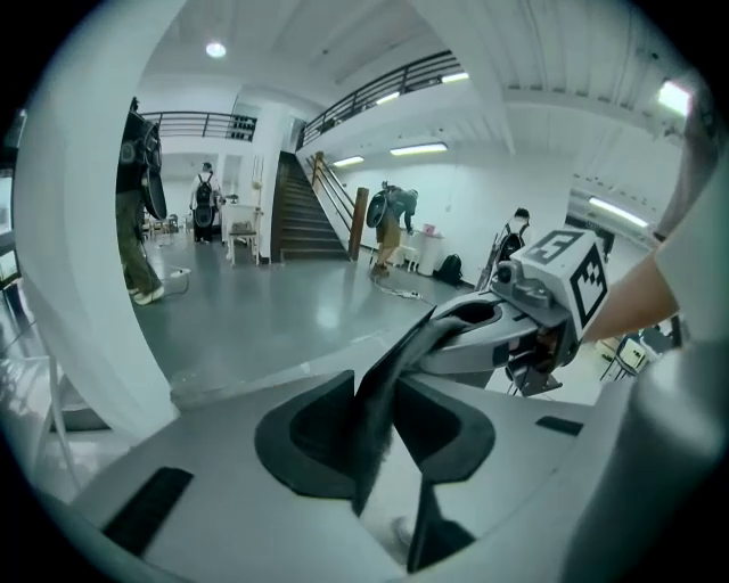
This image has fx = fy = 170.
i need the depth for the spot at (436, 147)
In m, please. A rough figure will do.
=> The depth is 2.25 metres.
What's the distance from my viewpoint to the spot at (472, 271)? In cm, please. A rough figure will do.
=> I'd say 271 centimetres.
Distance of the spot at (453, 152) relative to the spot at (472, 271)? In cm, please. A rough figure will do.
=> Around 228 centimetres.
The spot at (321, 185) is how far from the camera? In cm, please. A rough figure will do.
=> That's 356 centimetres.
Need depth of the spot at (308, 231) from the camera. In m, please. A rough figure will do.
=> Close to 2.87 metres.
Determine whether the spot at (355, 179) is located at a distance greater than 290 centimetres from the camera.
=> yes
